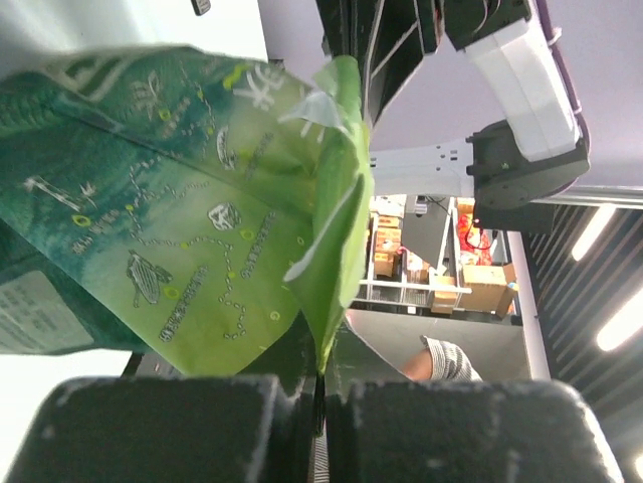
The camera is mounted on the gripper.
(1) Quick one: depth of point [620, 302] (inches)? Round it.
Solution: 121
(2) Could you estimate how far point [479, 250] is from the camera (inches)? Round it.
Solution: 173
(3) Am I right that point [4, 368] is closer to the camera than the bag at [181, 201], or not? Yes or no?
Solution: no
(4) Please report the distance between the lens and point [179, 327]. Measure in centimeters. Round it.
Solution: 15
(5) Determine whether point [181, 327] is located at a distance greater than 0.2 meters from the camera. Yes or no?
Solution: no
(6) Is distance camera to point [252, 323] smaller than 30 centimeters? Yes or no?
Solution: yes
